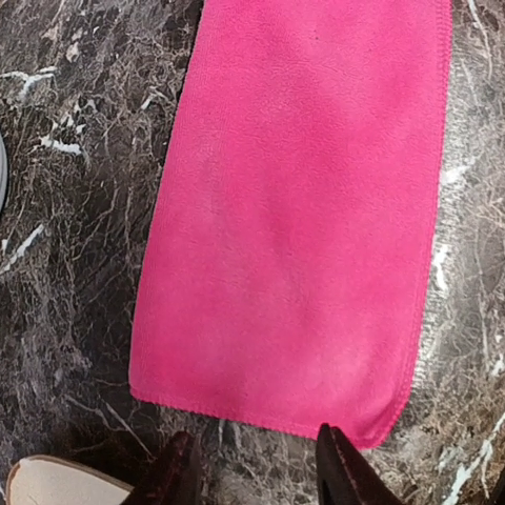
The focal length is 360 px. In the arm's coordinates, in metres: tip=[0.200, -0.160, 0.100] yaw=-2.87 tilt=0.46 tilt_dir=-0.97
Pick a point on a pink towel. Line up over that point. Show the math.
Pink towel: at (278, 318)
Spot straight below the gripper: (283, 361)
Error right in the picture ≈ -0.002 m
Error up in the picture ≈ 0.022 m
Picture right, in the arm's axes = (cos(yaw), sin(yaw)) = (cos(-2.87), sin(-2.87)) = (-0.963, -0.268)
Picture up, in the arm's axes = (-sin(yaw), cos(yaw)) = (0.268, -0.963)
Move = error right × picture right + error up × picture up = -0.002 × (-0.963, -0.268) + 0.022 × (0.268, -0.963) = (0.008, -0.021) m
Target = tip + move = (0.200, -0.160) + (0.008, -0.021) = (0.208, -0.181) m
Distance to move = √(0.008² + (-0.021)²) = 0.022 m
Lined up before moving (within 0.02 m)? 0.022 ≥ 0.02, so no
